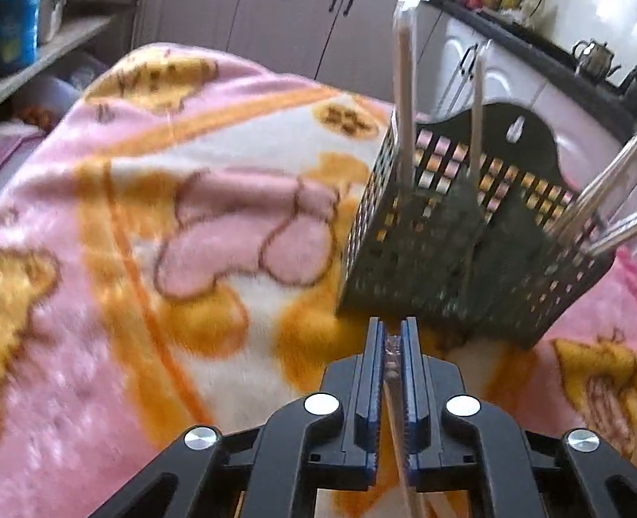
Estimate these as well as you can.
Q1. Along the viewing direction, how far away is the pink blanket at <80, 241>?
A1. 246 mm

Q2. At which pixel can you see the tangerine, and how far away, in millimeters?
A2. not visible

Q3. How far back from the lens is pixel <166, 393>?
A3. 197 mm

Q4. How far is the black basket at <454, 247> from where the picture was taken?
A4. 223 mm

